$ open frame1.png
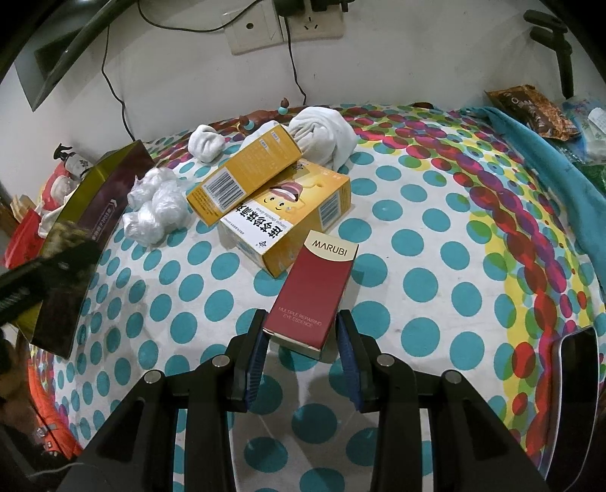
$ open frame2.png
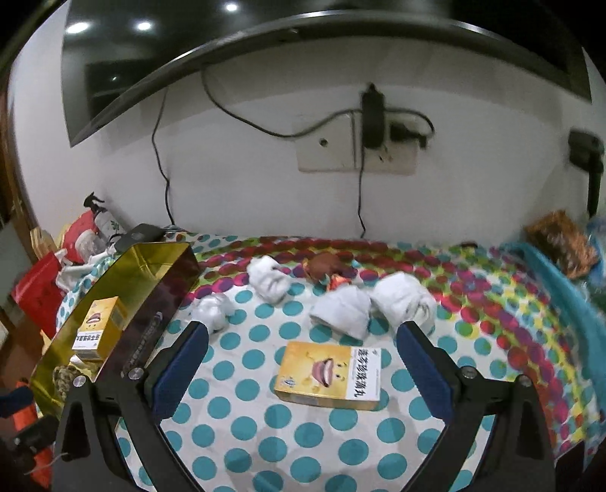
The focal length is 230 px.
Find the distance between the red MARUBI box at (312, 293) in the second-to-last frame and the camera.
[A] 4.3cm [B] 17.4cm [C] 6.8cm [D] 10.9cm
D
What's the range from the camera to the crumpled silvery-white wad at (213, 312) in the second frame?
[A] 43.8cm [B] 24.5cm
B
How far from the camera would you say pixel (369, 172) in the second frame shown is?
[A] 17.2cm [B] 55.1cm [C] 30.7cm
C
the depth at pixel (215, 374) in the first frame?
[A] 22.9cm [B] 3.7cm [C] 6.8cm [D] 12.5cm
C
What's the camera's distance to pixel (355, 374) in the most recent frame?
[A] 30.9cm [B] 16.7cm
B
